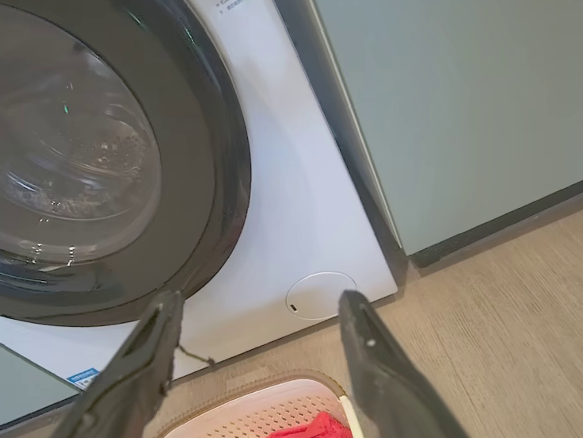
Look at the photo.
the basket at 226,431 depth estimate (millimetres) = 508
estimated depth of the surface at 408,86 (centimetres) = 45
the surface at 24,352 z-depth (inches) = 23
